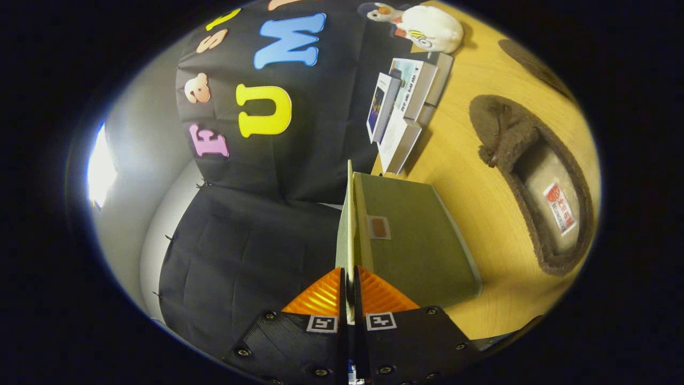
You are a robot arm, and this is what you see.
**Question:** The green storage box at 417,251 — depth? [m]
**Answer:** 0.195 meters

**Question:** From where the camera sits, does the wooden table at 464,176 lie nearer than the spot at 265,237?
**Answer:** Yep

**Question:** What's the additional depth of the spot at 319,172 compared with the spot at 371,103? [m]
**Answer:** 0.337 meters

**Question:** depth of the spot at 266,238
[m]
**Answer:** 0.881 meters

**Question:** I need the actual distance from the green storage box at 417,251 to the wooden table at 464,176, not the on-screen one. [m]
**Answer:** 0.163 meters

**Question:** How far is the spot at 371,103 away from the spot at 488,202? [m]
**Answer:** 0.661 meters

